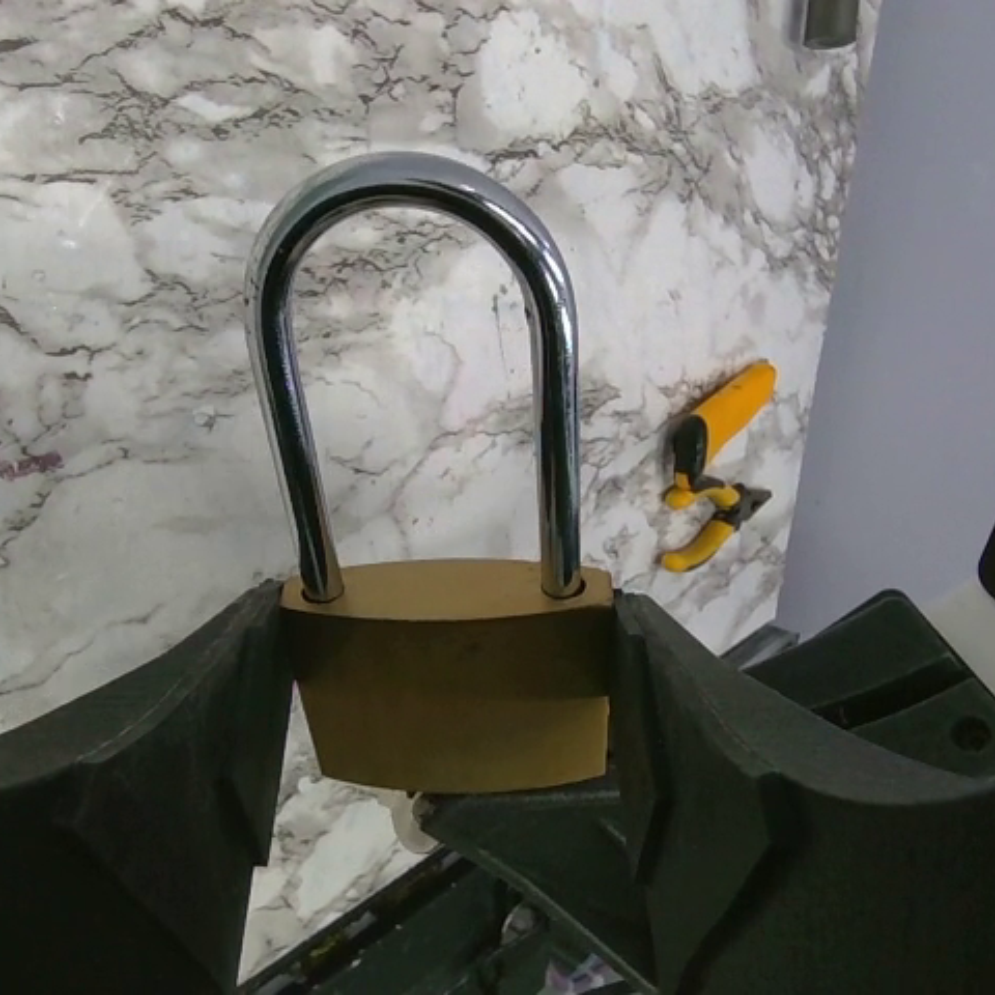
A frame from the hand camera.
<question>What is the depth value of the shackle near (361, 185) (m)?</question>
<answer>Approximately 0.109 m.</answer>
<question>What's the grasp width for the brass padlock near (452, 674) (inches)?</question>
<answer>Approximately 1.9 in.</answer>
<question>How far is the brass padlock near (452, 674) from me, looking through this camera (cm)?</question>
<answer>Approximately 13.9 cm.</answer>
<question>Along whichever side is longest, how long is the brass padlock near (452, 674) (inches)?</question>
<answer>Approximately 4.2 in.</answer>
